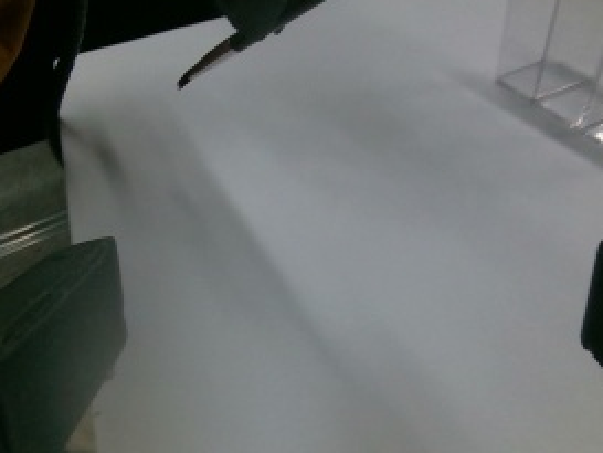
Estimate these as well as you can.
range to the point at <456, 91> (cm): 36
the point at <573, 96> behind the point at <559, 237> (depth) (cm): 5
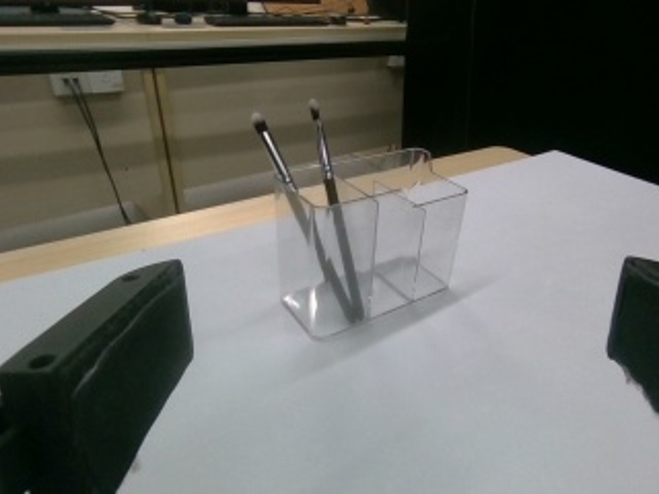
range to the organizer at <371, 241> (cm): 28
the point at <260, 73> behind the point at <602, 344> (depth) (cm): 121
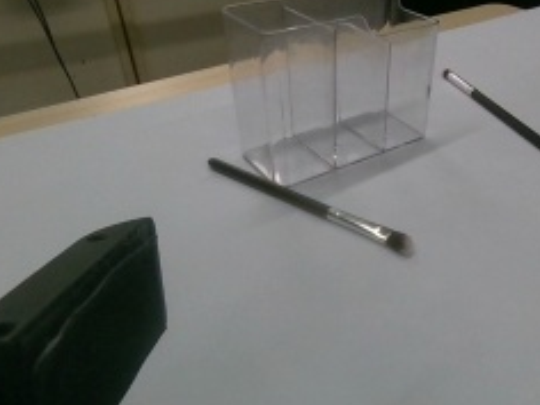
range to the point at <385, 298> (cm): 24
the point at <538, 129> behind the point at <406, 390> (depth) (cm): 16
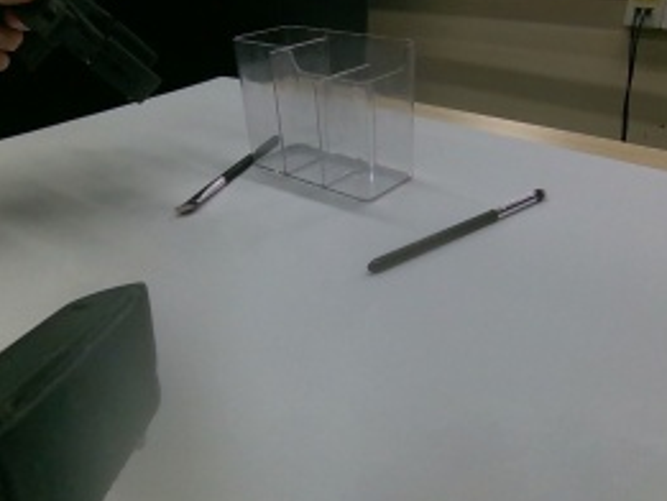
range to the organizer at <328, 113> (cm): 38
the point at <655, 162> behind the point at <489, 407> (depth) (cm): 25
